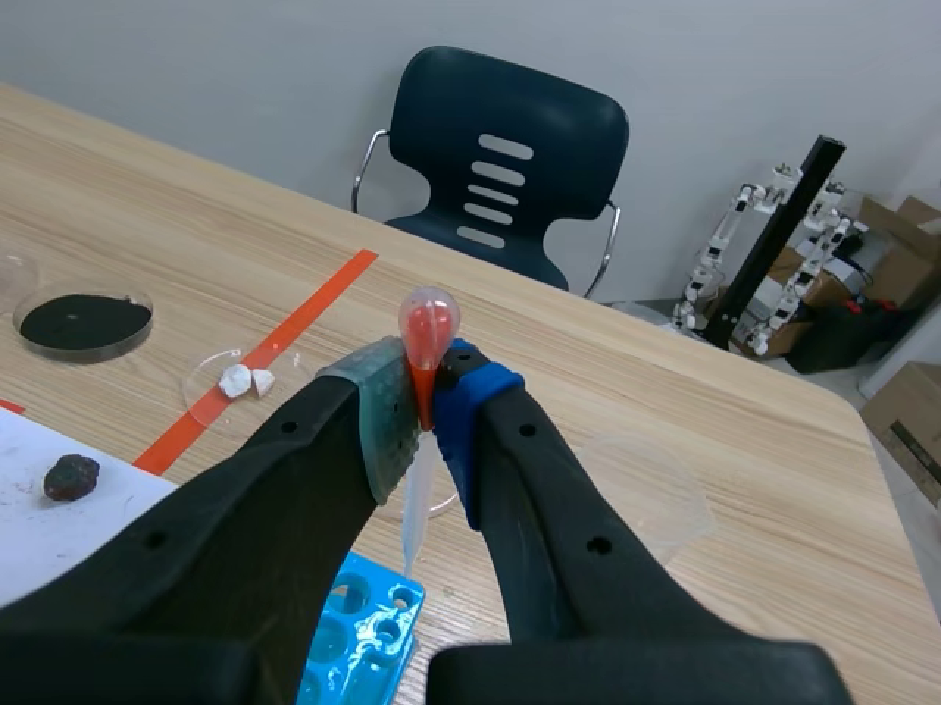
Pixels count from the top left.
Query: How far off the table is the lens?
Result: 32.5 centimeters
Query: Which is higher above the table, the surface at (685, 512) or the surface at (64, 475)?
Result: The surface at (685, 512)
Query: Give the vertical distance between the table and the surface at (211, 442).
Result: 0.0 centimeters
